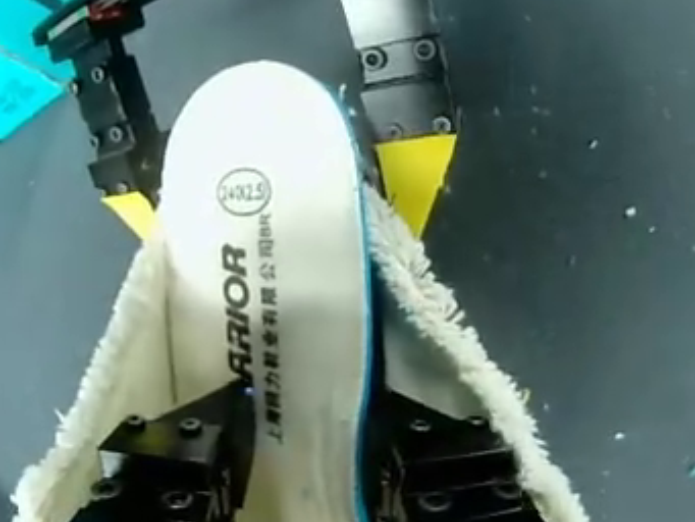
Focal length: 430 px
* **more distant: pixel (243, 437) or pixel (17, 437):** Pixel (17, 437).
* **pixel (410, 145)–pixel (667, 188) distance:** 10.1 cm.
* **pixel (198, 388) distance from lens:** 11.1 cm.
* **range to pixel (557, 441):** 12.0 cm.
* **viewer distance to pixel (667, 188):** 11.9 cm.
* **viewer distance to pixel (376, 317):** 10.2 cm.
